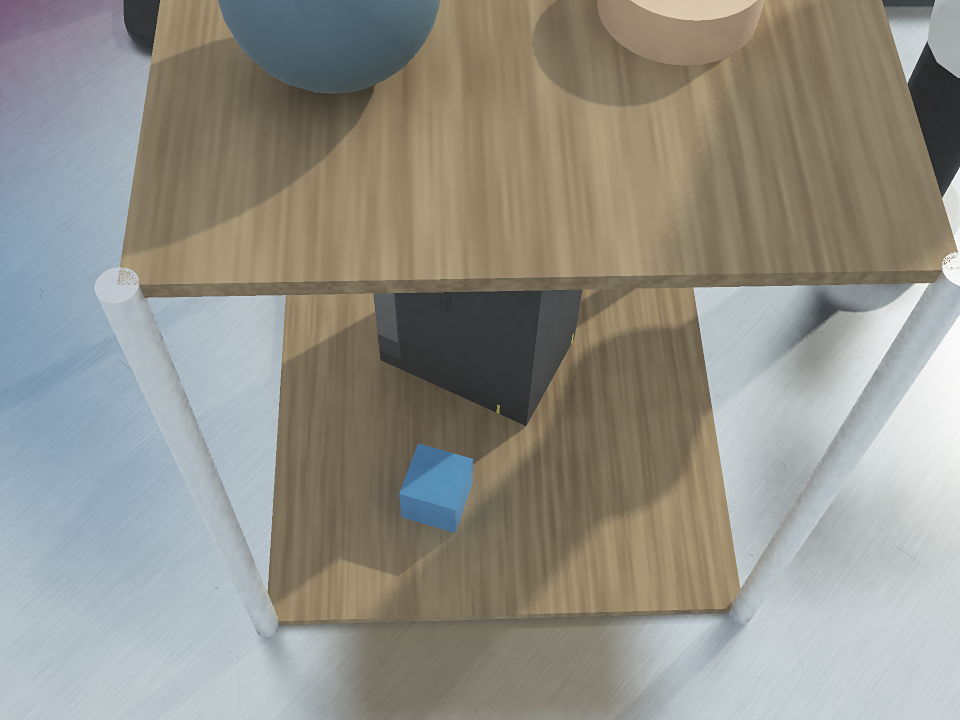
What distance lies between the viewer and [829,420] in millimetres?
651

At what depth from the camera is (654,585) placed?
59.3 cm

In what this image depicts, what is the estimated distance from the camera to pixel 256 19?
32.1 cm

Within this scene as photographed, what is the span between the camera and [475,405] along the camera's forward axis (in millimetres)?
645

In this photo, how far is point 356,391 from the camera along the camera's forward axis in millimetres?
648

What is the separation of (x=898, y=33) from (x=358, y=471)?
1.629 feet

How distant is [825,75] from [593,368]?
30.6 cm

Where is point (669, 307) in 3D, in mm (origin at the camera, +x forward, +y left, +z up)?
(680, -111, 31)

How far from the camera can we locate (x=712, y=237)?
0.34 m

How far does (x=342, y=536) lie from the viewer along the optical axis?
0.60m

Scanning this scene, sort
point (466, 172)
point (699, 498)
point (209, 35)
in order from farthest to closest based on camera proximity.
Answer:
point (699, 498)
point (209, 35)
point (466, 172)

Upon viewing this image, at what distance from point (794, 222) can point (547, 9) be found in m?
0.11

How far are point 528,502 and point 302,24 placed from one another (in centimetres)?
35.0

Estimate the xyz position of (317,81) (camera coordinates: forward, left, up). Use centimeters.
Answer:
(33.5, 4.7, 8.0)

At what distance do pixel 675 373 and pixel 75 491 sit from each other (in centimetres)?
33.6

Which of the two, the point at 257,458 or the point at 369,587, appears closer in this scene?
the point at 369,587

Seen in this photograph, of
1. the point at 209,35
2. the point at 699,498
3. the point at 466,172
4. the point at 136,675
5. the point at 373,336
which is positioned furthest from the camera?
the point at 373,336

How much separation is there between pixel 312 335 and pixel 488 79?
1.061ft

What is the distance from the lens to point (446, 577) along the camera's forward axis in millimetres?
593

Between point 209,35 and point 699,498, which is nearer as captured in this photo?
point 209,35

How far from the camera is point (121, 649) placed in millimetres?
577

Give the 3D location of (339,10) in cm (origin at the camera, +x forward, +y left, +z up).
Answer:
(31.4, 3.8, 9.5)
